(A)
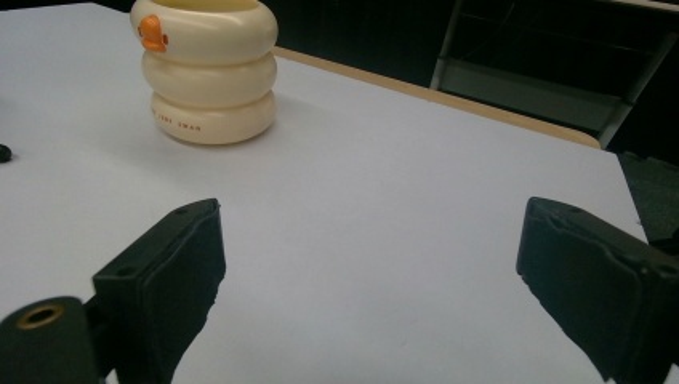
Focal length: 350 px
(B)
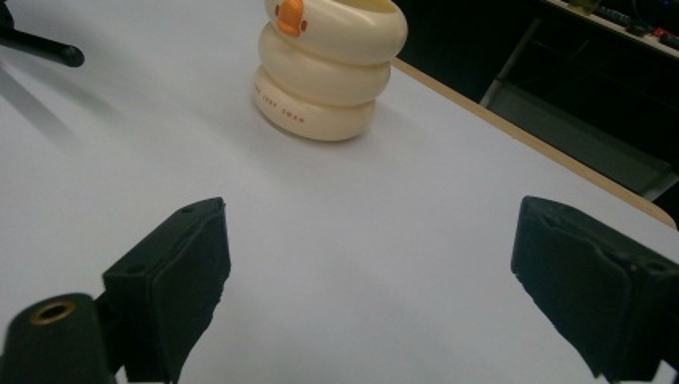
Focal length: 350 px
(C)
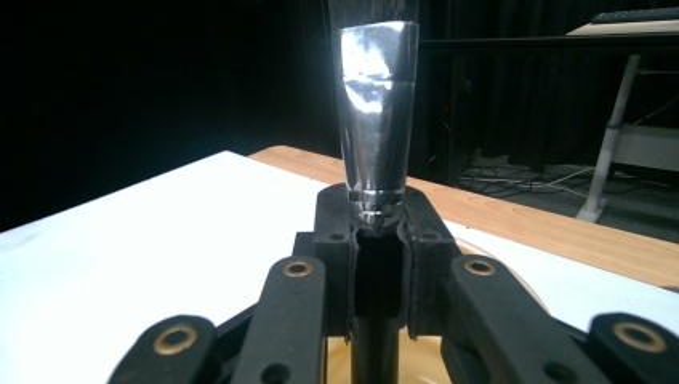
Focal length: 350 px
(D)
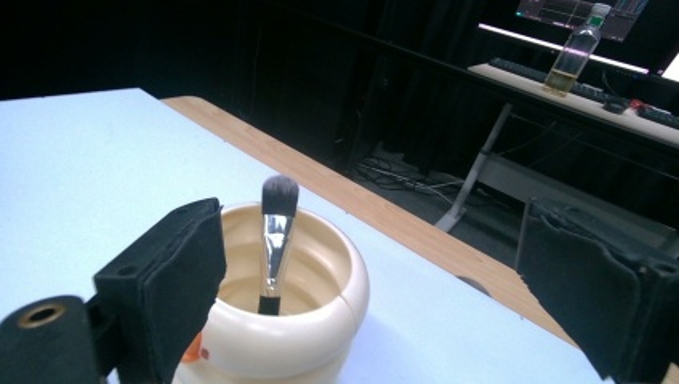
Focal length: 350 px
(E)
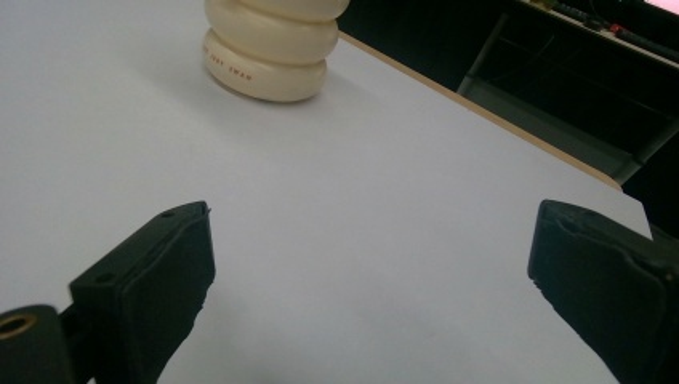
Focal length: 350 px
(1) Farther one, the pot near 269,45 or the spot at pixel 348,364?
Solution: The more distant is the pot near 269,45.
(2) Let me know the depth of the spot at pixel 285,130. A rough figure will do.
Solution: The depth is 26cm.
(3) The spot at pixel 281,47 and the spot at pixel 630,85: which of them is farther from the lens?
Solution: The spot at pixel 630,85 sits farther back.
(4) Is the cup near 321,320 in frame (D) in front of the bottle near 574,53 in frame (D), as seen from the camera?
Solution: Yes
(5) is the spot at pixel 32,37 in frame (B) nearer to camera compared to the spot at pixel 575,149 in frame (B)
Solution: Yes
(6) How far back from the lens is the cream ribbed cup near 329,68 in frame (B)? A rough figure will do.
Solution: Close to 23cm.
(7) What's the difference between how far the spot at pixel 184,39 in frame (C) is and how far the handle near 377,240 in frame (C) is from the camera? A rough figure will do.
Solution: About 100cm further away.
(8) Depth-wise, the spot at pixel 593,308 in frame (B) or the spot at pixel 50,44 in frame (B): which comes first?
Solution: The spot at pixel 593,308 in frame (B) is closer.
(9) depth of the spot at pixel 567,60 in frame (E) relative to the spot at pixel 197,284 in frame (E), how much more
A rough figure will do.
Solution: About 137cm.
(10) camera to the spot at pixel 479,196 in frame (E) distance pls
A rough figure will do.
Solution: 27cm from the camera.
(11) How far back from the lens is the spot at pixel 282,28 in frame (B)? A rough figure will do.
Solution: Somewhere near 22cm.
